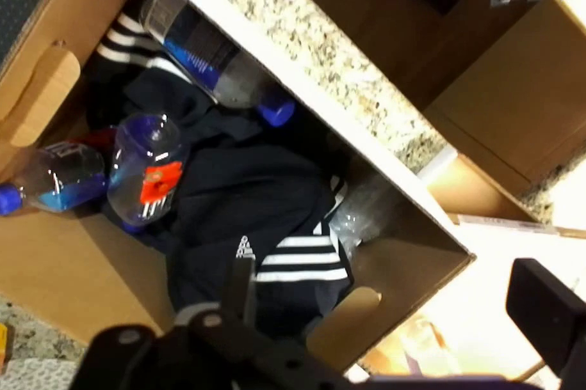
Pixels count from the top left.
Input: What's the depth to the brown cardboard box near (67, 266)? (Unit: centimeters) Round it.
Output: 51 centimeters
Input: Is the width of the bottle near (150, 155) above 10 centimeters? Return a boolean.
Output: False
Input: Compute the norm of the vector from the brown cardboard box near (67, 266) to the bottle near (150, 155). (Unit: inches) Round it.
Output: 6 inches
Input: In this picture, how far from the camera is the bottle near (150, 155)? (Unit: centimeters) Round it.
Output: 46 centimeters
